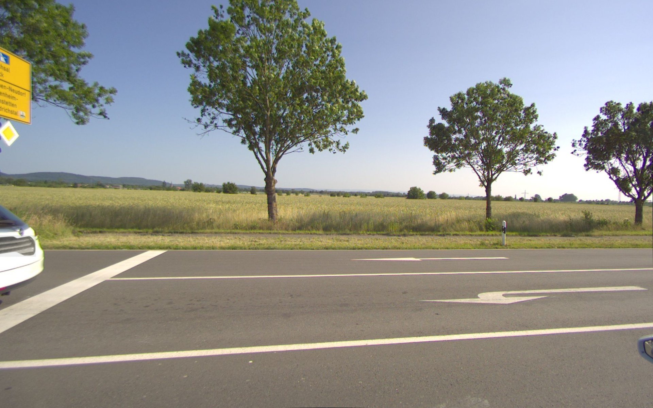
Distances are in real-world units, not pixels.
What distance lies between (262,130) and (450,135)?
42.3ft

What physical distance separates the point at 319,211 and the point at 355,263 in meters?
16.7

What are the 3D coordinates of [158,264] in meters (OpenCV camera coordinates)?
(-3.64, 1.19, 7.17)

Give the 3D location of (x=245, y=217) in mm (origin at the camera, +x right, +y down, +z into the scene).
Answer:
(-5455, 660, 21775)

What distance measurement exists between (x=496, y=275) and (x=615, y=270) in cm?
338

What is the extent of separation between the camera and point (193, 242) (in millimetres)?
10942

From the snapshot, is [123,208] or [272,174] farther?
[123,208]

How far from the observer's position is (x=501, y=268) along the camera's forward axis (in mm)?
7861

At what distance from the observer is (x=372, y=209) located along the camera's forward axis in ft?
89.3

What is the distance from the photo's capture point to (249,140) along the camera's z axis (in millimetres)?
19541

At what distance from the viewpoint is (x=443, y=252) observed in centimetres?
1016

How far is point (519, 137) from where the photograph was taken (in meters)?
20.7

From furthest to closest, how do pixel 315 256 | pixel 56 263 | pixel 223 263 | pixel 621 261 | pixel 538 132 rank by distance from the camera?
pixel 538 132 → pixel 621 261 → pixel 315 256 → pixel 223 263 → pixel 56 263

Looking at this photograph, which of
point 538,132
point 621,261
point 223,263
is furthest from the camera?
point 538,132

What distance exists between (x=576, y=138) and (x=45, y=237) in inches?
1290

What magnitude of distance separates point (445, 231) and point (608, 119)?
51.7 ft

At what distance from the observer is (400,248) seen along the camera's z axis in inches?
439

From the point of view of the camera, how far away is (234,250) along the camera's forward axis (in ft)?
31.6

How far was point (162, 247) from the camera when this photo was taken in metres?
10.2

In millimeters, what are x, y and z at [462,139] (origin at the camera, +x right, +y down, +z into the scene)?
(8635, -4130, 21648)

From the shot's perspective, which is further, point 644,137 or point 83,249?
point 644,137

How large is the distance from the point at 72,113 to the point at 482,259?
2145 centimetres

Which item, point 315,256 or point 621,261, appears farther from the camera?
point 621,261
